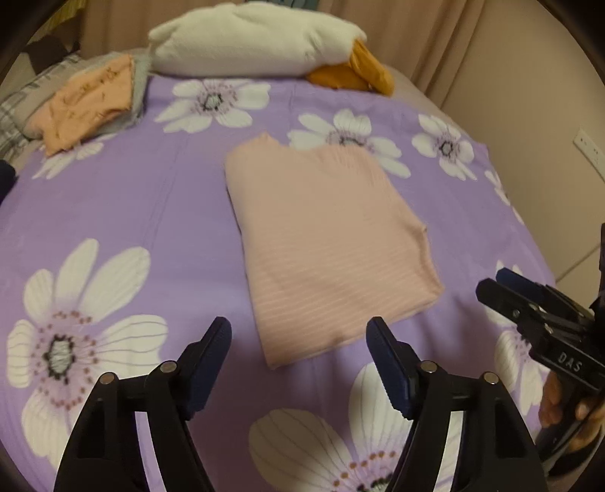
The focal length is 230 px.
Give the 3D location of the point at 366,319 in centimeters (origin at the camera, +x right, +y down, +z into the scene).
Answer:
(5.5, 5.1, 19.0)

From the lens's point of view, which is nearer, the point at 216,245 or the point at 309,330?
the point at 309,330

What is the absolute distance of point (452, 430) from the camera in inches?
5.75

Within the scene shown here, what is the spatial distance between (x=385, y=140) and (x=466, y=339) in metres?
0.426

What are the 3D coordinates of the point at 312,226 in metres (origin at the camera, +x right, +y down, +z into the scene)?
(0.011, -0.033, 0.232)

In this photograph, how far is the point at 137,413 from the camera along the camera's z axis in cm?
11.8

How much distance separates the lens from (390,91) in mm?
519

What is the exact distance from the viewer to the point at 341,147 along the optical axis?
0.299 m

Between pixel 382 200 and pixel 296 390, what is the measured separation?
225mm

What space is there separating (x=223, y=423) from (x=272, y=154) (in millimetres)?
284

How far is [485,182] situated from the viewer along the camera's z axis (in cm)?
48.8

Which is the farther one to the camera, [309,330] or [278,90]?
[278,90]

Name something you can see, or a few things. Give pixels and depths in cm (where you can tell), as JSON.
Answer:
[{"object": "purple flowered bedspread", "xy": [114, 211], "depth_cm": 21.2}, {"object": "folded orange garment", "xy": [86, 102]}, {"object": "folded pink shirt", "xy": [325, 242], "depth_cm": 22.5}]

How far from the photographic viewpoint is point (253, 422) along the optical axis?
0.451 ft

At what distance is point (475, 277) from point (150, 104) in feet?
2.342

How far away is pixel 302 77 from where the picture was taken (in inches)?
16.79

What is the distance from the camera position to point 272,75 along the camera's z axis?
0.397 meters

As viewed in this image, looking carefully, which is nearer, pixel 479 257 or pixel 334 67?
pixel 479 257
